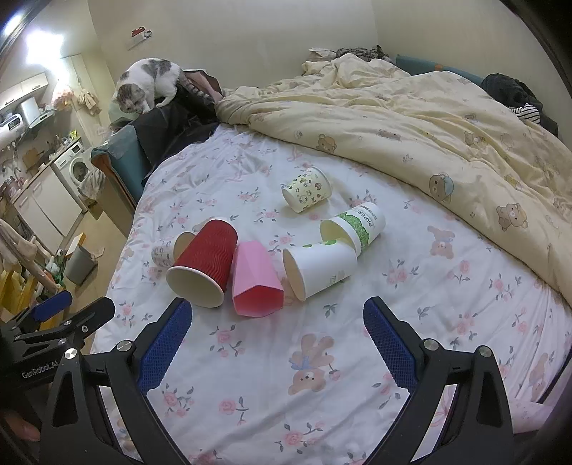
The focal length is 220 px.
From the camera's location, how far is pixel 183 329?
103 mm

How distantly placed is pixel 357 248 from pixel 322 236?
0.215ft

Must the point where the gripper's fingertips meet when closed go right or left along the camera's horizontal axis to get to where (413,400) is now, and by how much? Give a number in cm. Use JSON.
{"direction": "right", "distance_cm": 3.8}

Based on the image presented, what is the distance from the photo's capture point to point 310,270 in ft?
0.813

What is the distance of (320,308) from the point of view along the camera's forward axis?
0.890 ft

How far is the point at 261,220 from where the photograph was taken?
1.348ft

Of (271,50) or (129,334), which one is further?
(271,50)

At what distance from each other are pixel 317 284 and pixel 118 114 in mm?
1298

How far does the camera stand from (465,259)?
241 mm

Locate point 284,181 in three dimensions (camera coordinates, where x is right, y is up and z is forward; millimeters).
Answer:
(15, 128, 484)

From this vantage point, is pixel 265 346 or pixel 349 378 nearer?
pixel 349 378

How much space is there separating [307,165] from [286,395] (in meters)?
0.467

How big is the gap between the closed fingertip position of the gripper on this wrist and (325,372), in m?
0.149

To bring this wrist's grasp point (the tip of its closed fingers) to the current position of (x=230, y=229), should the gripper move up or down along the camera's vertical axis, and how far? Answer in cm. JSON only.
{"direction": "up", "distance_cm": 5.1}

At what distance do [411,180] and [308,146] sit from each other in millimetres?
289

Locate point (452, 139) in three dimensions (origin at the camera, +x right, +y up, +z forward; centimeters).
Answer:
(43.2, 24.4, 37.3)

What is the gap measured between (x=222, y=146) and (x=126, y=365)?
0.729 metres

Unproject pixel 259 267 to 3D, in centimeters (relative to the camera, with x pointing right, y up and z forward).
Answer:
(-2.2, -3.7, 27.3)

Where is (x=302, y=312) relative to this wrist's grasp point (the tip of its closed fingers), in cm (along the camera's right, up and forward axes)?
(3.2, -5.9, 14.5)

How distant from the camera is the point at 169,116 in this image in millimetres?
780

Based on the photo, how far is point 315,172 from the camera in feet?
1.252

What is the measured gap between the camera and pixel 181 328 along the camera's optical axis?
0.100 m

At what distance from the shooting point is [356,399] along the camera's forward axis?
177 millimetres

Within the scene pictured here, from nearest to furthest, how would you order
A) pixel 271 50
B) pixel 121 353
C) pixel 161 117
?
pixel 121 353 < pixel 161 117 < pixel 271 50

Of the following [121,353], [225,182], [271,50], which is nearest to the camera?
[121,353]

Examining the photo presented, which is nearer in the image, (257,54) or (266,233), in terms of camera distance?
(266,233)

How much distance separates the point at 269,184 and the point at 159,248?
0.274 meters
